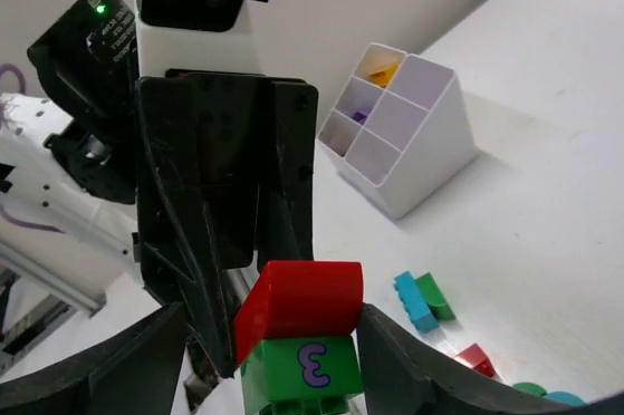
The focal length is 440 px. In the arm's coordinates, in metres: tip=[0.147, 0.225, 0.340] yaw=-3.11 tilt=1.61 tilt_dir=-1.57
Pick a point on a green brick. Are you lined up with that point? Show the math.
Green brick: at (304, 376)
Where the gripper would land if lowered vertically: (269, 312)
Gap right in the picture ≈ 0.009 m
Gap up in the picture ≈ -0.023 m
Picture right, in the arm's axes = (cos(yaw), sin(yaw)) = (cos(-3.11), sin(-3.11)) = (-1.000, -0.032)
Picture up, in the arm's axes = (-sin(yaw), cos(yaw)) = (0.032, -1.000)
Move = gap right × picture right + gap up × picture up = 0.009 × (-1.000, -0.032) + (-0.023) × (0.032, -1.000) = (-0.010, 0.023) m
Goal = tip + move = (0.147, 0.225) + (-0.010, 0.023) = (0.137, 0.248) m
Length of the move = √((-0.010)² + 0.023²) = 0.025 m
Lined up (within 0.02 m)? 0.025 ≥ 0.02, so no
